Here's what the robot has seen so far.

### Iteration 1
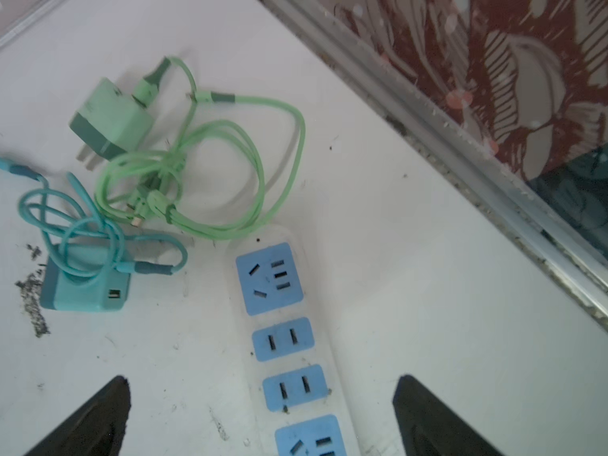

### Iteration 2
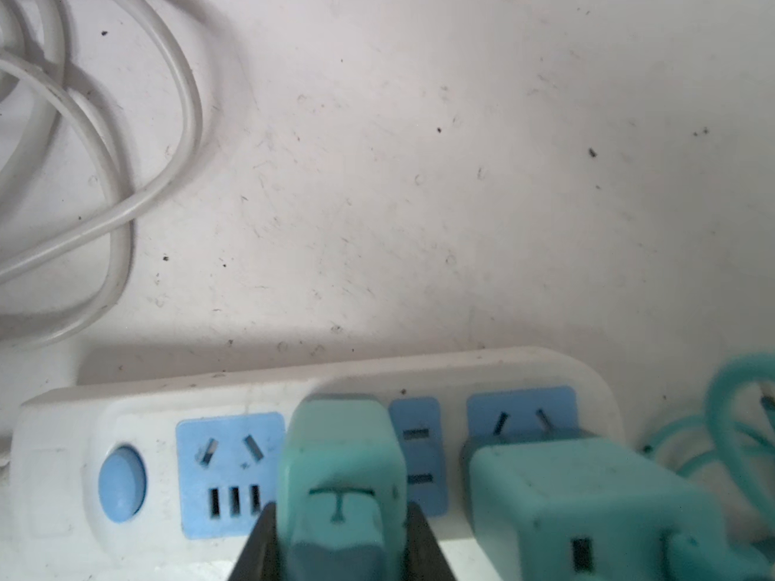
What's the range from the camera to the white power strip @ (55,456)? 120 mm
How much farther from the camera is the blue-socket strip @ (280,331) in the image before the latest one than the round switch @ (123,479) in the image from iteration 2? 35 mm
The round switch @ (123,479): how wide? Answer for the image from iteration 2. 14 mm
